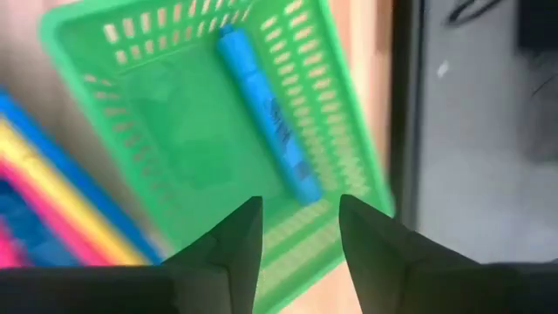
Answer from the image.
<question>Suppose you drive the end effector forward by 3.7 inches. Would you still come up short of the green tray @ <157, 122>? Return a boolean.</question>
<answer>False</answer>
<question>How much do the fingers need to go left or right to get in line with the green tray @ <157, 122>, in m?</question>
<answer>left by 0.079</answer>
